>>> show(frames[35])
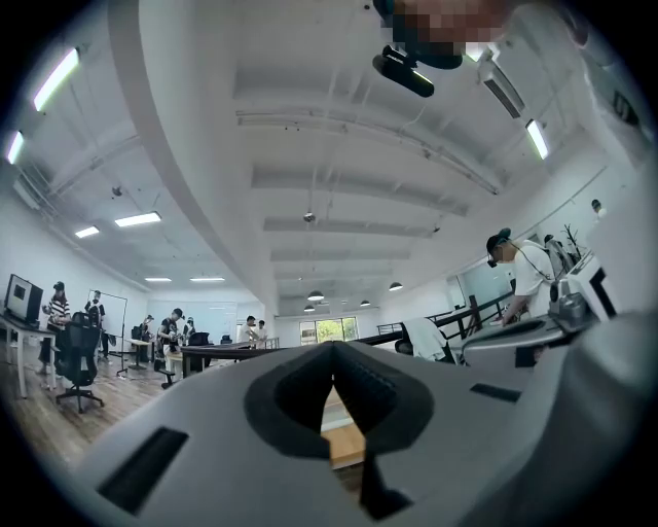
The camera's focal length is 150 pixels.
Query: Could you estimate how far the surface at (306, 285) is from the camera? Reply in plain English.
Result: Measured from the camera, the surface at (306, 285) is 6.62 m away.
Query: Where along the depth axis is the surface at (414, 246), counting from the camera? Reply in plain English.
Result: Along the camera's viewing axis, the surface at (414, 246) is 5.81 m out.
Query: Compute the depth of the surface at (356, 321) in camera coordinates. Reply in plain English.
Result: The estimated depth of the surface at (356, 321) from the camera is 6.73 m.
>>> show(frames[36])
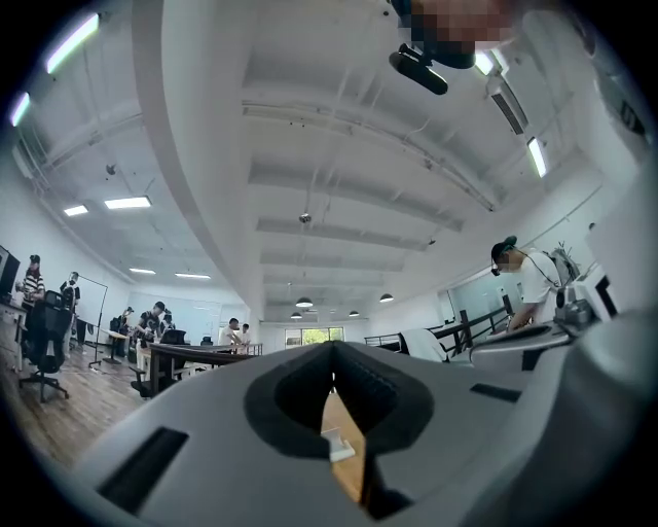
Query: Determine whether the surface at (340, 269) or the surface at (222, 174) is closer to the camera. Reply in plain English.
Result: Of the surface at (340, 269) and the surface at (222, 174), nearest the camera position is the surface at (222, 174).
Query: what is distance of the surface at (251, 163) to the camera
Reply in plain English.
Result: The depth of the surface at (251, 163) is 2.19 m.
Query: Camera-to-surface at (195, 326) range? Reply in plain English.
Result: The camera sees the surface at (195, 326) at a depth of 3.94 m.
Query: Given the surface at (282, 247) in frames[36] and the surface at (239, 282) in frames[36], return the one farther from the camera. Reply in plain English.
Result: Measured from the camera, the farther of the surface at (282, 247) in frames[36] and the surface at (239, 282) in frames[36] is the surface at (282, 247) in frames[36].
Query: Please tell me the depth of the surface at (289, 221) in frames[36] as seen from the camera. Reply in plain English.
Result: Seen from the camera, the surface at (289, 221) in frames[36] lies at a depth of 3.72 m.
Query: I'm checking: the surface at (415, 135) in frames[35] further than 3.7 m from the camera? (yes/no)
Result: no
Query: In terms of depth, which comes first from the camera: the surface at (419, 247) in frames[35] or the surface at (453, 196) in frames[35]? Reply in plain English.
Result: For the surface at (419, 247) in frames[35] versus the surface at (453, 196) in frames[35], closer to the camera is the surface at (453, 196) in frames[35].
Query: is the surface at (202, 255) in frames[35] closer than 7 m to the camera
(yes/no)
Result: yes
